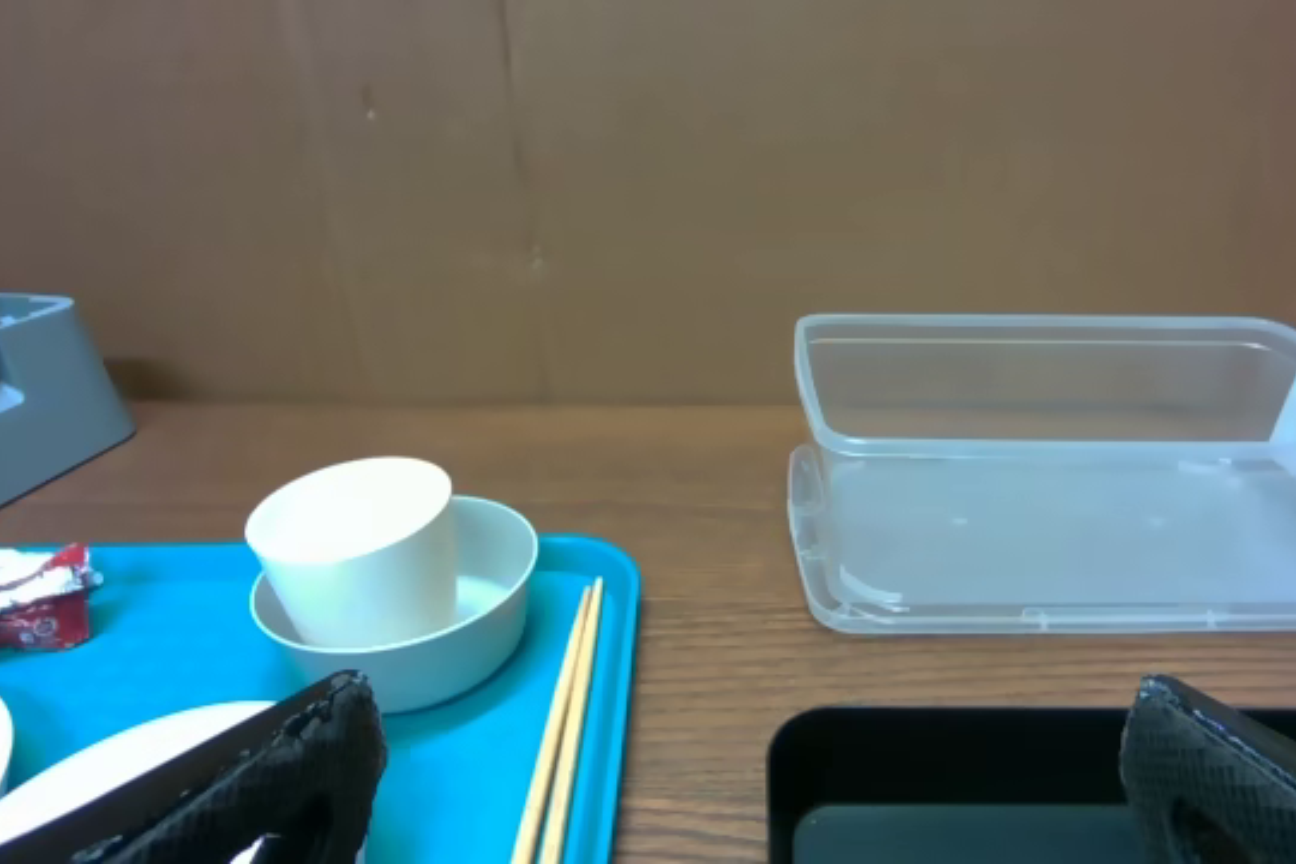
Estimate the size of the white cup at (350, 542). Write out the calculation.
Actual size ~ 8.0 cm
Endpoints: (343, 463), (361, 647)
Size in pixels = sqrt((361 - 343)**2 + (647 - 463)**2) = 185 px
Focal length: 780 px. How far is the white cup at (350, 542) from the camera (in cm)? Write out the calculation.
Depth = focal length * actual size / size in pixels = 780 * 8.0 / 185 = 33.7 cm
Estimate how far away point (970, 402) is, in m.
0.514
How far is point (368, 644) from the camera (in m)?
0.315
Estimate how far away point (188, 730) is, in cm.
26.5
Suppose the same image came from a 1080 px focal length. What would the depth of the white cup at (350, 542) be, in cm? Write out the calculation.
Depth = focal length * actual size / size in pixels = 1080 * 8.0 / 185 = 46.7 cm
